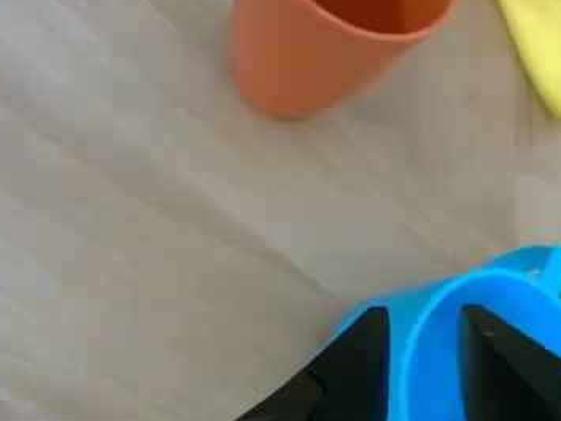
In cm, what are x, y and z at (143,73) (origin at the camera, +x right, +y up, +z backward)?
(-6.2, 6.4, -25.9)

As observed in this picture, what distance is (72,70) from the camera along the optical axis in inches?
9.84

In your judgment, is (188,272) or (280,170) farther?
(280,170)

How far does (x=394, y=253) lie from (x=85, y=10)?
0.622 ft

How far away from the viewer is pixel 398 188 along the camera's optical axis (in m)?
0.284

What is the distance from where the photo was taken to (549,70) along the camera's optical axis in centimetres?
37.7

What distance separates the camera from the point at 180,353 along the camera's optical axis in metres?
0.232

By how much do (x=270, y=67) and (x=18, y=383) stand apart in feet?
0.531

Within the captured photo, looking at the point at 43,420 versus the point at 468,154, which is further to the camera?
the point at 468,154

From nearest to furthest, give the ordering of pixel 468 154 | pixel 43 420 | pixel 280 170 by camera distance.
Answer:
pixel 43 420 < pixel 280 170 < pixel 468 154

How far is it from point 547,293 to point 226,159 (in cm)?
15.9

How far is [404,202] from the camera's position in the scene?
283mm

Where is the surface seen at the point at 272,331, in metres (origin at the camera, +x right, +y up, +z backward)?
(-0.003, -0.057, -0.245)

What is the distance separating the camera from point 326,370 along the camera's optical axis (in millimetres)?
70

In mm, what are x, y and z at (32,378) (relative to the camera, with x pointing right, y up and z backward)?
(-95, -66, -217)

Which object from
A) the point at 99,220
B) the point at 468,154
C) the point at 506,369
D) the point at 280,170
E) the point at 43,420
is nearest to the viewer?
the point at 506,369

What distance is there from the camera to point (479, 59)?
1.239ft

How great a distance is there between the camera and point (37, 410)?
215mm

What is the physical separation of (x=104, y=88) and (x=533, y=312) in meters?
0.212

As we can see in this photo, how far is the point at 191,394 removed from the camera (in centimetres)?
22.9

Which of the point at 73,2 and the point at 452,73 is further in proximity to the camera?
the point at 452,73

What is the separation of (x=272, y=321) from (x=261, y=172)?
74 mm

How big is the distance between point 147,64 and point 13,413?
0.524 feet
